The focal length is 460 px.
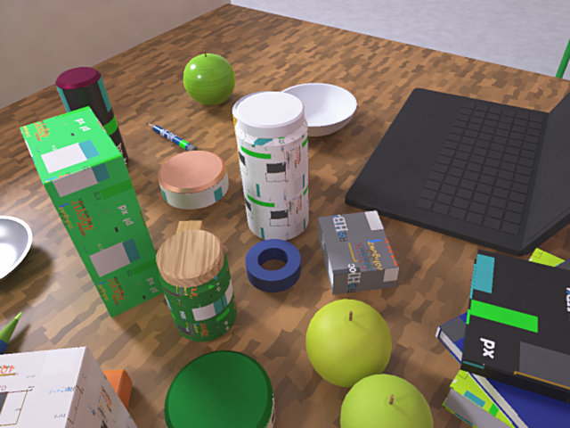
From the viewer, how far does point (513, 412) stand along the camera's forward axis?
33.3 centimetres

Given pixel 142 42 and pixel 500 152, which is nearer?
pixel 500 152

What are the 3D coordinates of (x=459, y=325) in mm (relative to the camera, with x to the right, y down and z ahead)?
(143, 91, 381)

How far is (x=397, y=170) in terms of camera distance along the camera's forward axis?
0.592 meters

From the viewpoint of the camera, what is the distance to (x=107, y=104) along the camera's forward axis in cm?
57.9

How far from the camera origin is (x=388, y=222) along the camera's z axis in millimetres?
541

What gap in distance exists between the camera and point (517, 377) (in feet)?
1.090

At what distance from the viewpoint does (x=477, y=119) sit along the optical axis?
2.195 feet

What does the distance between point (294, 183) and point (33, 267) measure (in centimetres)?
30.5

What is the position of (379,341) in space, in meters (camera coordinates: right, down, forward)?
(0.075, 0.101, 0.363)

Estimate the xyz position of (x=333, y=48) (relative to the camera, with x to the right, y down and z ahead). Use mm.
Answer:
(94, -321, 899)

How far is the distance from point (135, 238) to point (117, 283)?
0.170ft

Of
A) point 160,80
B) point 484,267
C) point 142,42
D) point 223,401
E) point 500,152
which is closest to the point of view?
point 223,401

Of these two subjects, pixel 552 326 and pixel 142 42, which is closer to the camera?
pixel 552 326

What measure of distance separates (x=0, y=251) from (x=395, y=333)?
0.443m

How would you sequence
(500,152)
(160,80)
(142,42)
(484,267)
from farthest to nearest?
1. (142,42)
2. (160,80)
3. (500,152)
4. (484,267)

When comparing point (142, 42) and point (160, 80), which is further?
point (142, 42)

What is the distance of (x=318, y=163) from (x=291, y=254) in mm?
187

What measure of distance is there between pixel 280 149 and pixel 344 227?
0.381 feet

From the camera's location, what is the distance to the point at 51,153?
370mm

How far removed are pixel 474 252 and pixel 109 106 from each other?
47.0cm

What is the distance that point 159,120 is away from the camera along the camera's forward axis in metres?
0.729

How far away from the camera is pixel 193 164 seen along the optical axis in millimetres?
581
